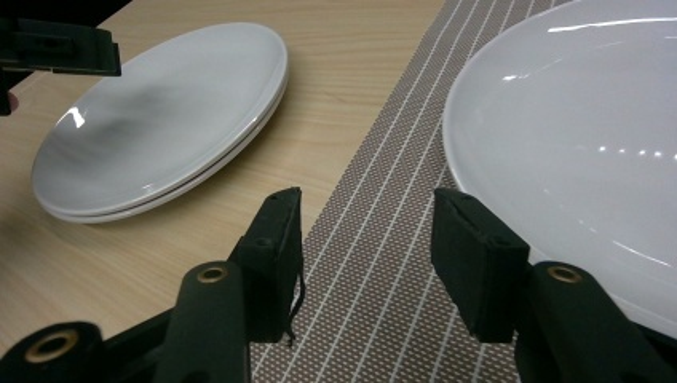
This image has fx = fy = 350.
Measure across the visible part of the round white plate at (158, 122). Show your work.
Actual size: about 19.3 cm
Edge pixels: (40, 203), (284, 41)
Size in the image = sqrt((284 - 40)^2 + (203 - 41)^2) = 293 px
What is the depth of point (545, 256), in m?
0.132
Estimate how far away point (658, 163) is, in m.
0.145
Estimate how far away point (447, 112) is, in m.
0.171
